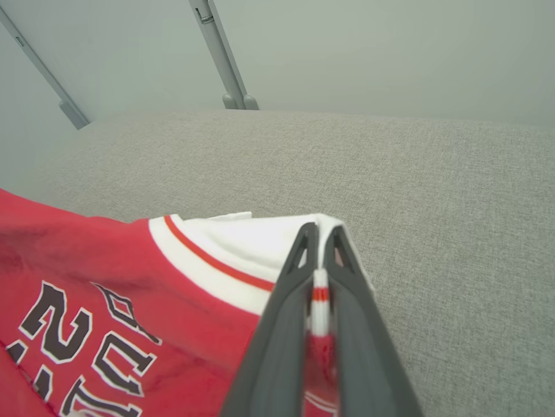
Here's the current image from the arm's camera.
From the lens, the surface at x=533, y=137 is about 223 mm away.
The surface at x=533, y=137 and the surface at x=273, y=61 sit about 571 mm from each other.
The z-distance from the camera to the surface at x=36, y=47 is 1129 mm.
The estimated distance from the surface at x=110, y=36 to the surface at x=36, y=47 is 490 mm.
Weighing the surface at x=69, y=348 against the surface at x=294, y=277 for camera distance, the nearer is the surface at x=294, y=277.
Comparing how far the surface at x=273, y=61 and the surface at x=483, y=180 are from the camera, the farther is the surface at x=273, y=61.
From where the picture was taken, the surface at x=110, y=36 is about 883 mm away.
